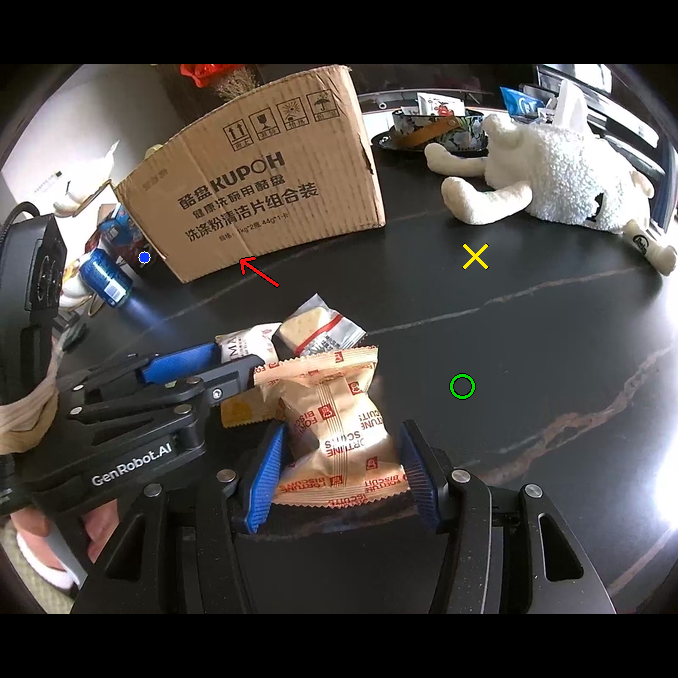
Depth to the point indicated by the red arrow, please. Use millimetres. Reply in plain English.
Along the camera's viewing axis, the point indicated by the red arrow is 239 mm out.

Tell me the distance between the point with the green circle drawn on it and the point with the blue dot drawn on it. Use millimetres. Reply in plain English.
The estimated distance from the point with the blue dot drawn on it to the point with the green circle drawn on it is 500 mm.

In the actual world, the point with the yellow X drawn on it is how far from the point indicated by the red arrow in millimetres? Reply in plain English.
The segment joining the point with the yellow X drawn on it and the point indicated by the red arrow has a length of 217 mm.

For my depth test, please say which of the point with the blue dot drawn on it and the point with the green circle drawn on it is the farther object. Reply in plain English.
Ranking the point with the blue dot drawn on it and the point with the green circle drawn on it by depth, the farther comes out as the point with the blue dot drawn on it.

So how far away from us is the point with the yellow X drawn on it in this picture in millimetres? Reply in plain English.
In camera coordinates, the point with the yellow X drawn on it has a depth of 176 mm.

